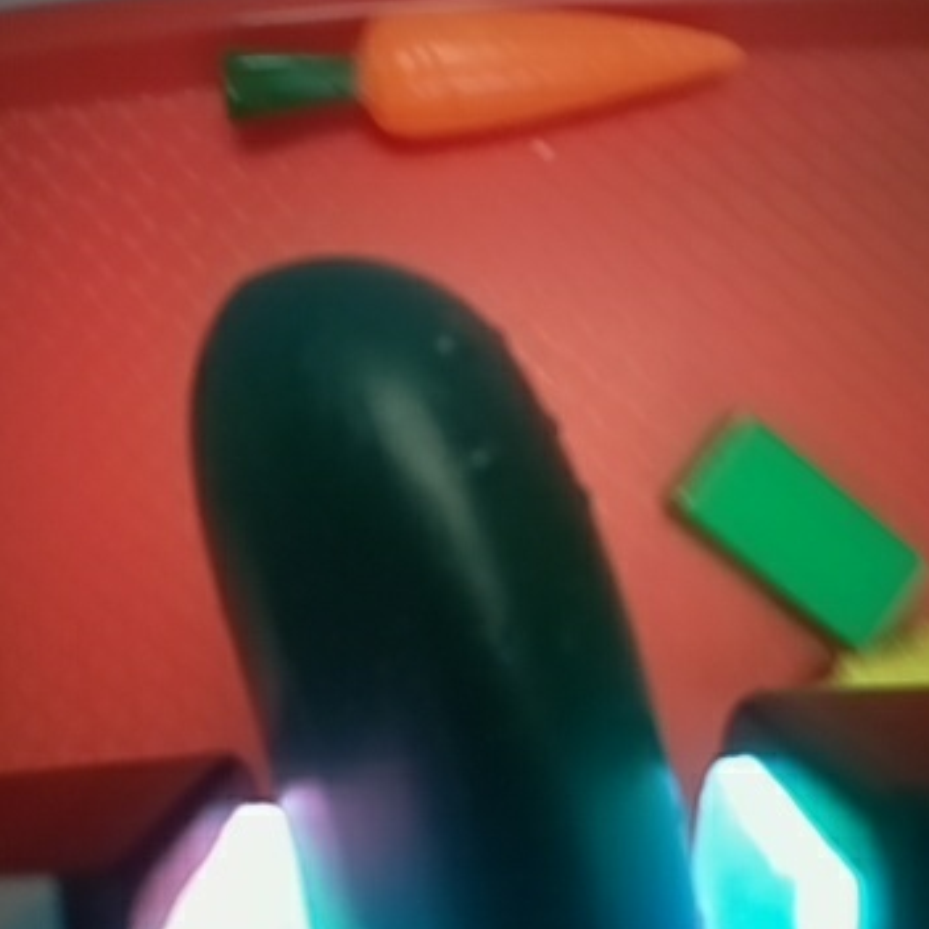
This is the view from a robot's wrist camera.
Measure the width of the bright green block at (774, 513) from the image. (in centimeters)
3.0 centimeters wide.
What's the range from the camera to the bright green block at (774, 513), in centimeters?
20.8 centimeters, roughly.
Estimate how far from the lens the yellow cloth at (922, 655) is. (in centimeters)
Roughly 20.8 centimeters.
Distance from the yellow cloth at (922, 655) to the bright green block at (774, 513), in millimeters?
Close to 50 millimeters.
